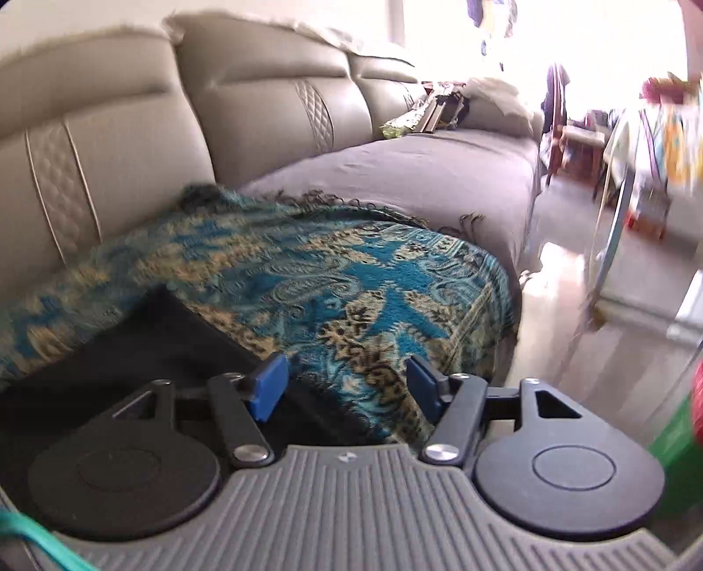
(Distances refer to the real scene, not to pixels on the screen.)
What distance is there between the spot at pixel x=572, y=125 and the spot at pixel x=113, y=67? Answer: 260.6 cm
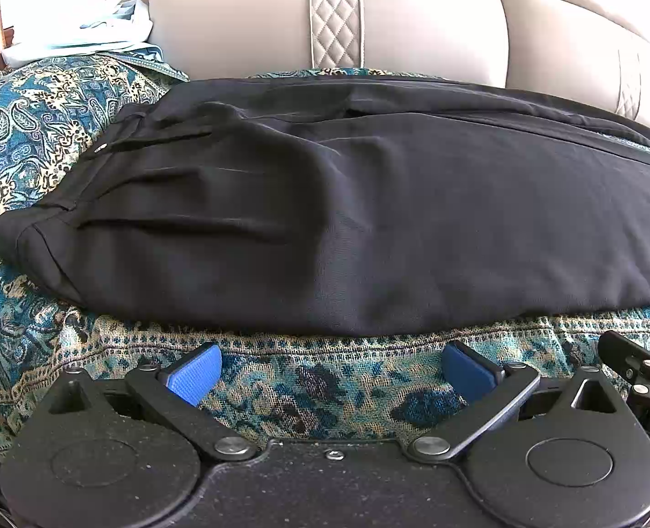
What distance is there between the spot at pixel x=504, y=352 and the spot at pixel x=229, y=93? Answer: 36.2 cm
